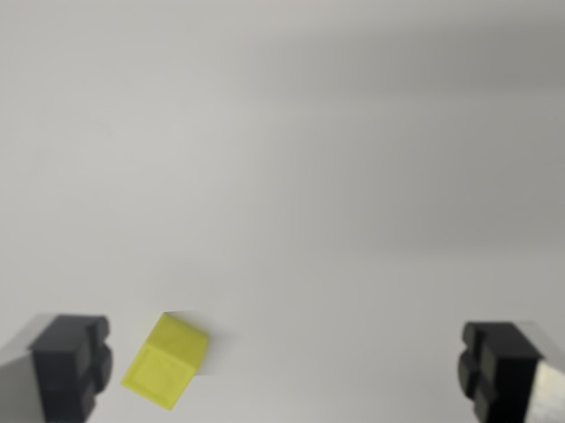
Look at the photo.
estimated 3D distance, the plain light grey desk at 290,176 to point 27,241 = 0.267 m
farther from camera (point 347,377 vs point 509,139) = point 347,377
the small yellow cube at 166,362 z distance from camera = 0.412 m
